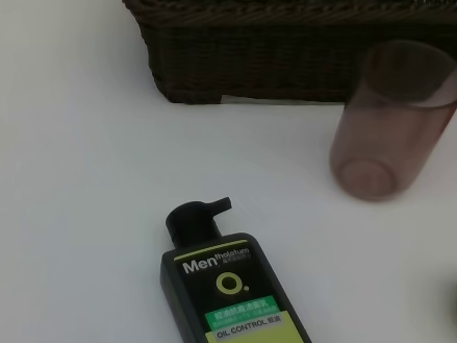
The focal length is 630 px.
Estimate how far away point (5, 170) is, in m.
0.500
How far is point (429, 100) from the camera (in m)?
0.427
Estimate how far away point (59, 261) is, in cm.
44.9
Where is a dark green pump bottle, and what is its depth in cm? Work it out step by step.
Pixel: (238, 317)
Edge pixels: (178, 325), (278, 283)
Size in pixels = √((278 - 178)² + (325 - 283)²) = 108 px
True size ≈ 6.7 cm
Distance from the camera = focal length × true size / size in pixels = 630 × 6.7 / 108 = 39.1 cm
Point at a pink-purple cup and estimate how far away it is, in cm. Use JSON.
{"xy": [394, 118], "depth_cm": 40.4}
